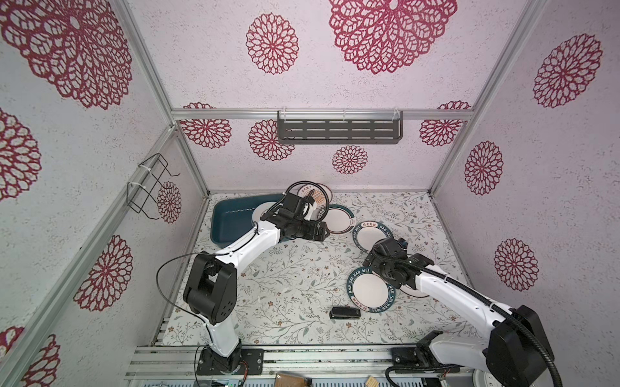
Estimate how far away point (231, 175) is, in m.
1.203
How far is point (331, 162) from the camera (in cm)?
116.9
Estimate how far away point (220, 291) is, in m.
0.469
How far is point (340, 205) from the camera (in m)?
1.186
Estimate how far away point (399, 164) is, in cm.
117.5
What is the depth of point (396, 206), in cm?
118.6
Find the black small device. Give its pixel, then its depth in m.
(338, 312), 0.858 m
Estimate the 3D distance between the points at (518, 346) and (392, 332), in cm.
44.9
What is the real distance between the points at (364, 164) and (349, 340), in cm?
78.2
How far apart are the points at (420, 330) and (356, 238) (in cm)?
40.8
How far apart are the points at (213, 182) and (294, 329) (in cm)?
82.5
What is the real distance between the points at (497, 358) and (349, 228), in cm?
69.7
